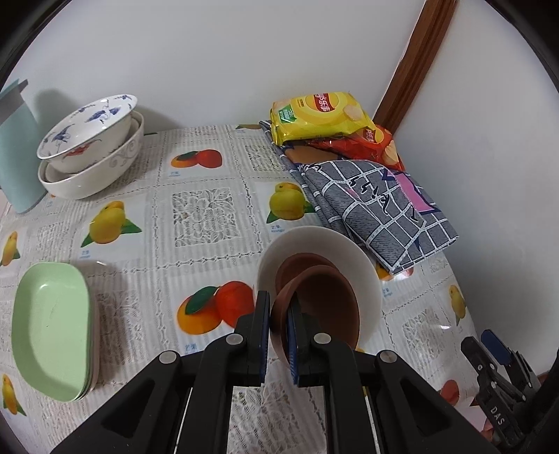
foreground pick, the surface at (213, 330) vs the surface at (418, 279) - the surface at (213, 330)
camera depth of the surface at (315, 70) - 34 centimeters
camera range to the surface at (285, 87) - 37 centimeters
